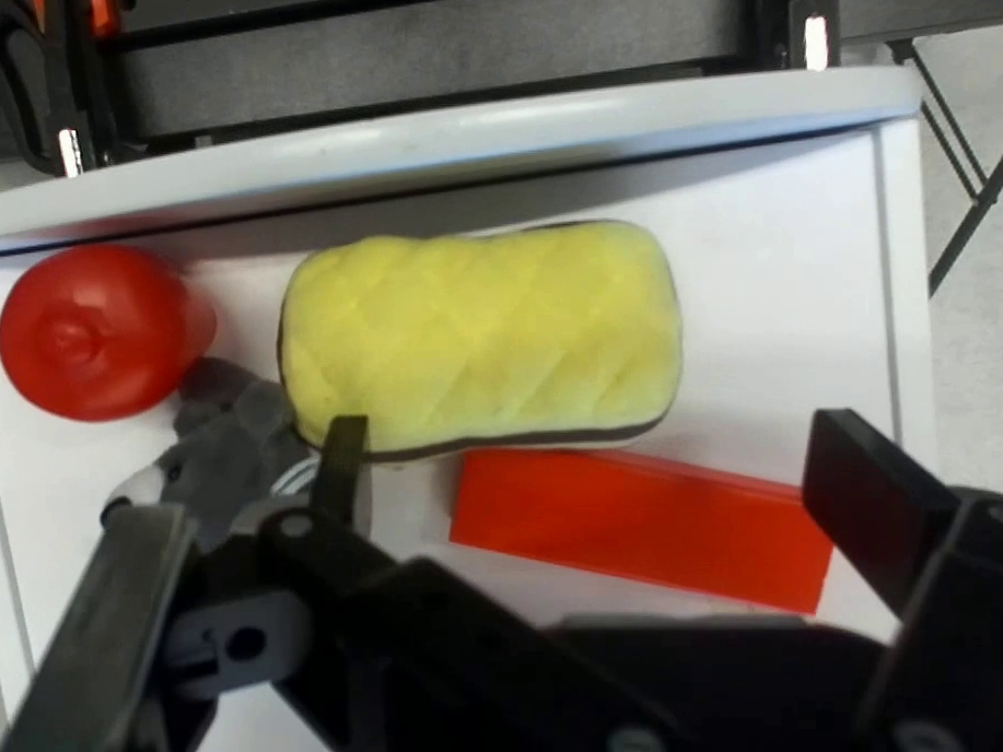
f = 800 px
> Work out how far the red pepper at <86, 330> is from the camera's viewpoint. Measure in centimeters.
Somewhere near 17 cm.
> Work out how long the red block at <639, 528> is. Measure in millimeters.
I'd guess 91 mm.
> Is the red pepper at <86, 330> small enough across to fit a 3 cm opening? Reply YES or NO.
NO.
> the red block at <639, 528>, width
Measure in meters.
Looks like 0.03 m.
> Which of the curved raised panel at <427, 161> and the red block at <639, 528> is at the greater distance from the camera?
The red block is further.
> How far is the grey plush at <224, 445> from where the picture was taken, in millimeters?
Its depth is about 166 mm.
